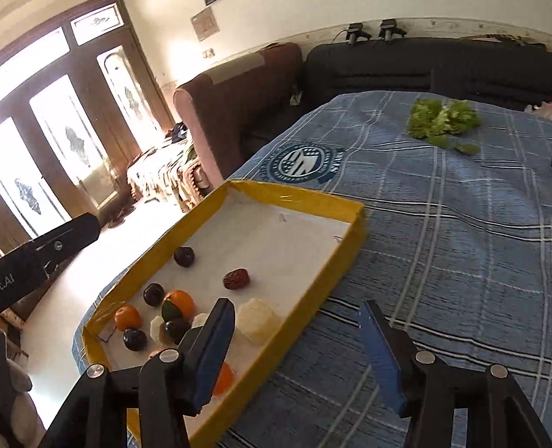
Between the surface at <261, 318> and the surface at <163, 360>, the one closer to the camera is the surface at <163, 360>.
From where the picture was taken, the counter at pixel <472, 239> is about 221 mm away.
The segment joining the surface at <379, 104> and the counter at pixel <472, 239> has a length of 440 mm.
